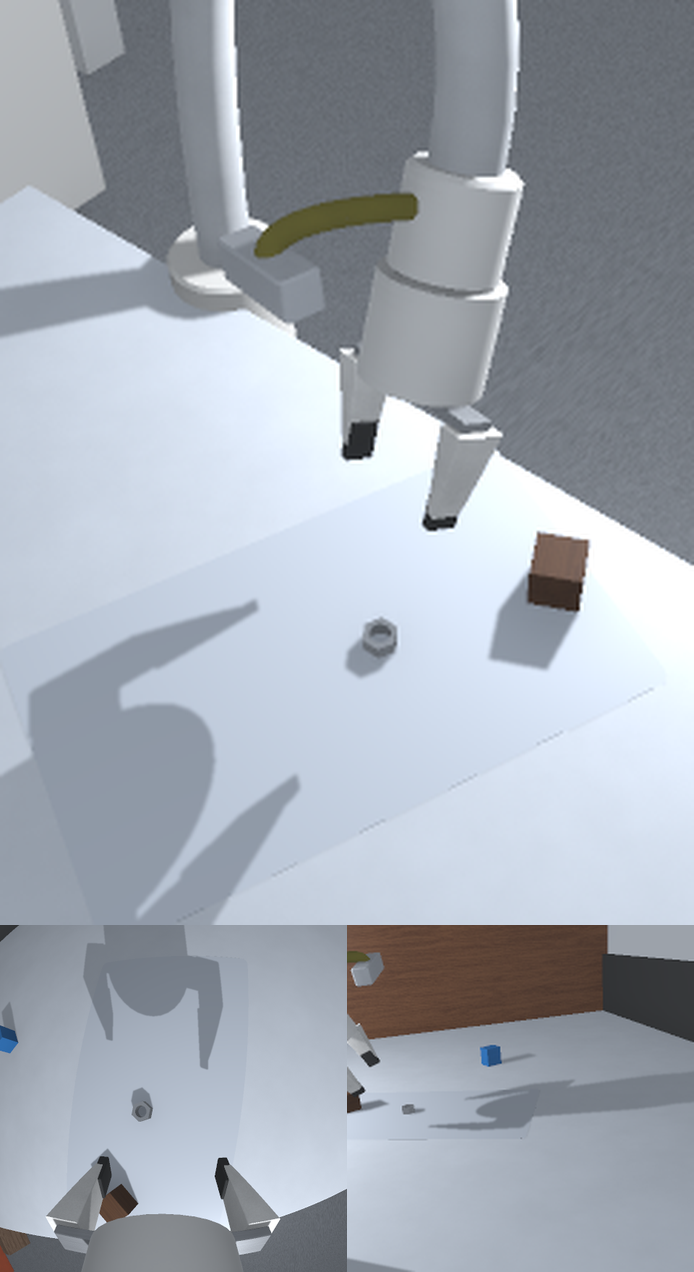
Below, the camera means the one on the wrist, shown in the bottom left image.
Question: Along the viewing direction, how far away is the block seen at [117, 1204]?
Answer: 195 millimetres.

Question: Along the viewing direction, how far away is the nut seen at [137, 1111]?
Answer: 225 millimetres.

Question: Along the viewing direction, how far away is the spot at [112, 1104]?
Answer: 236 millimetres.

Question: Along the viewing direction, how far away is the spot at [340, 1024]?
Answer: 189 millimetres.

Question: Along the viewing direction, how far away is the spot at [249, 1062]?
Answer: 210 millimetres.

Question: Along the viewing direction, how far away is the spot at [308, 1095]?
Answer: 195 millimetres.

